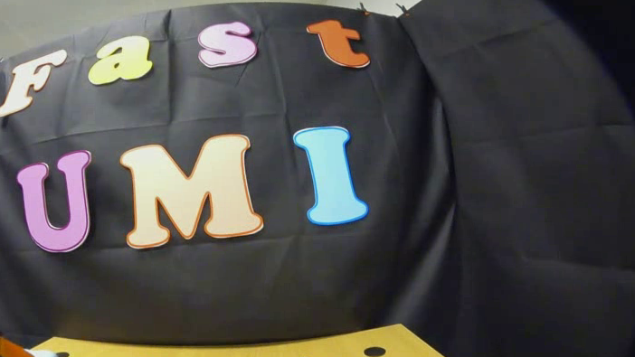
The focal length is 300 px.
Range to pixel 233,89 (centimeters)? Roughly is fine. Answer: ~89 centimeters
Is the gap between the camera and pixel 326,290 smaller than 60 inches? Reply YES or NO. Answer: YES
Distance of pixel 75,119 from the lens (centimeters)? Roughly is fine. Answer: ~71 centimeters
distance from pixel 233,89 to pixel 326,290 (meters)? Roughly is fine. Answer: ~0.76 meters
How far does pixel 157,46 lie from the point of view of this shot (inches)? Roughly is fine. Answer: ~34 inches
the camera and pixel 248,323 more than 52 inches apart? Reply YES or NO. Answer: NO
